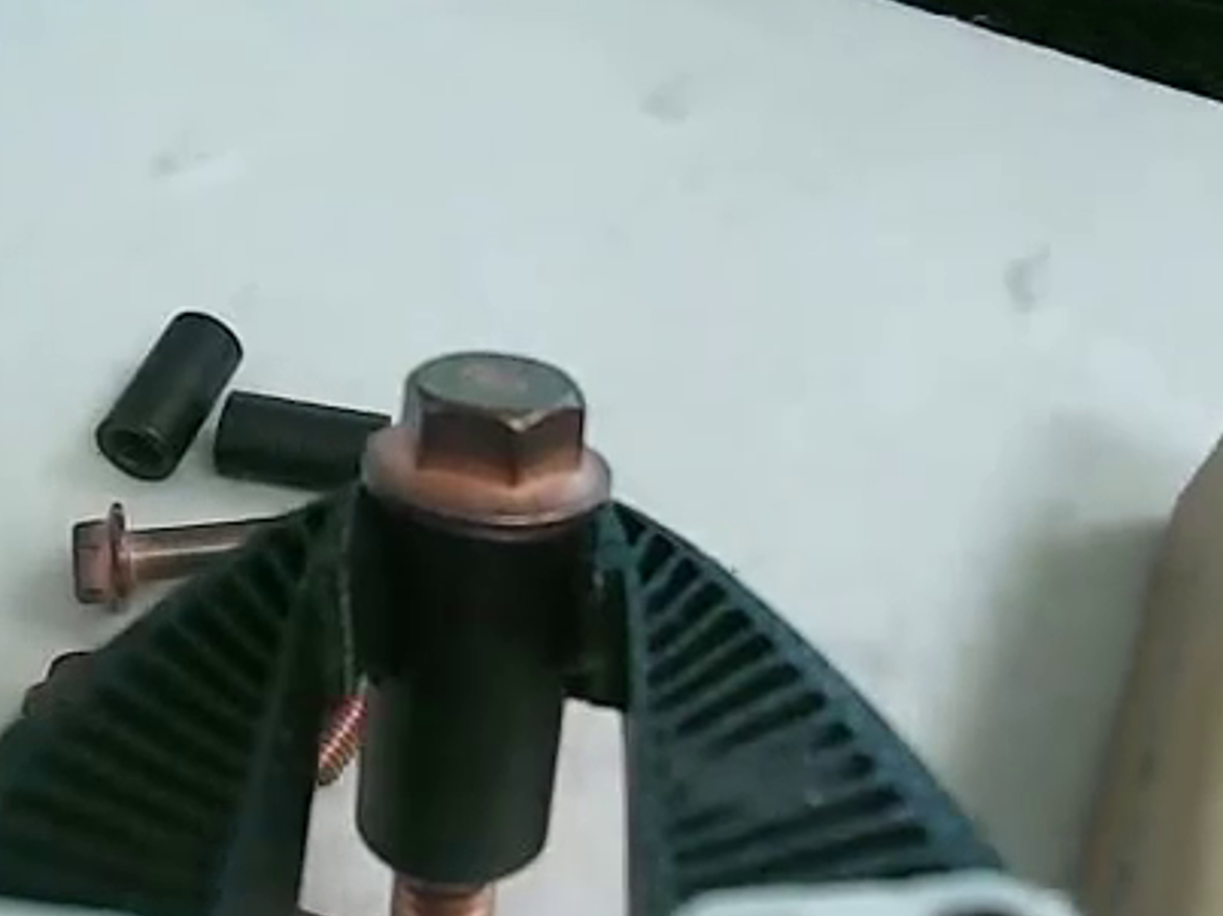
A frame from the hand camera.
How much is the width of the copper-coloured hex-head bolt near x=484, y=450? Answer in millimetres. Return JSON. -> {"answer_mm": 20}
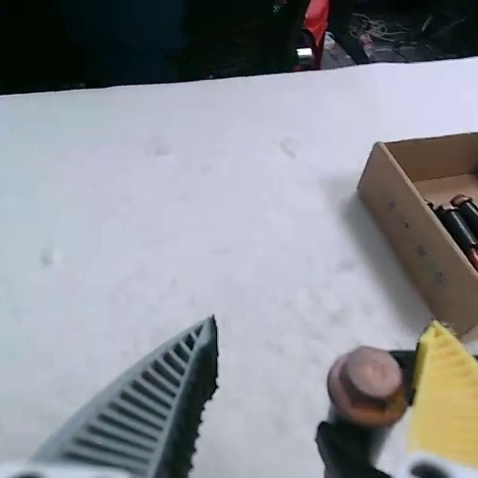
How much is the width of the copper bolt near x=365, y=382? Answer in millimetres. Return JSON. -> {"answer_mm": 19}
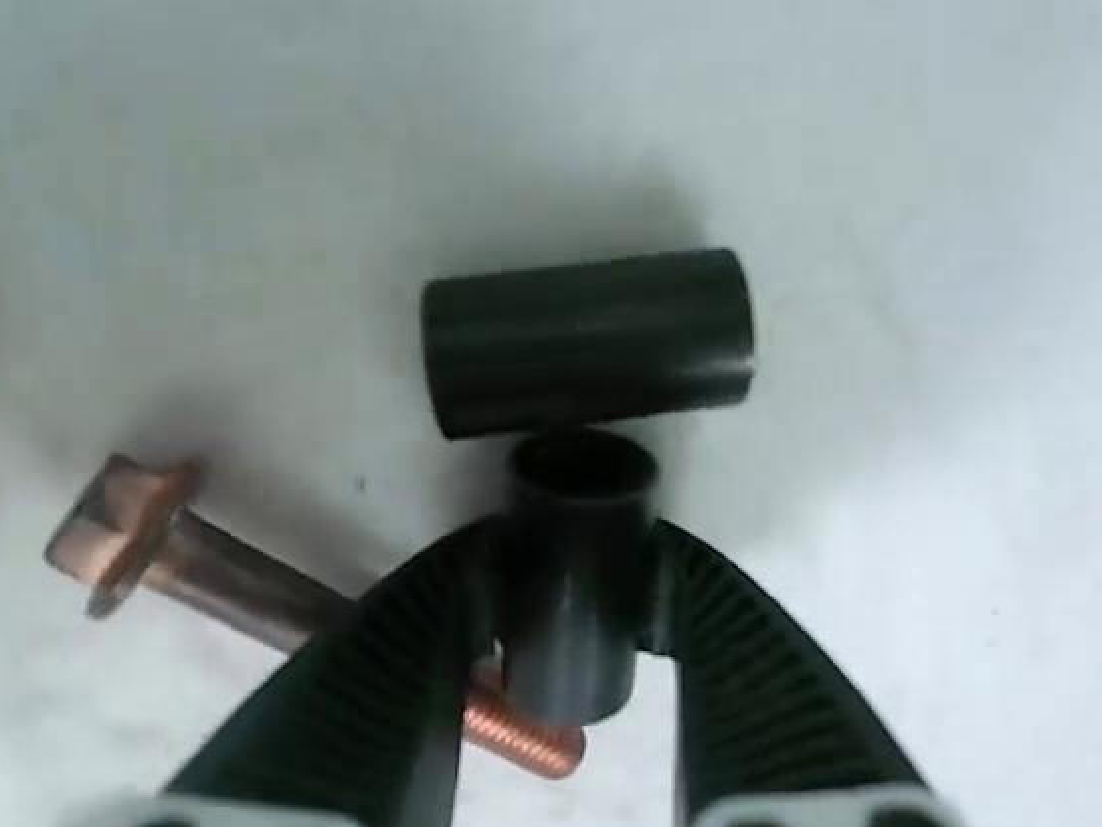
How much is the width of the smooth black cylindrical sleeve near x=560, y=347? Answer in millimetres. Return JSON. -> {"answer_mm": 18}
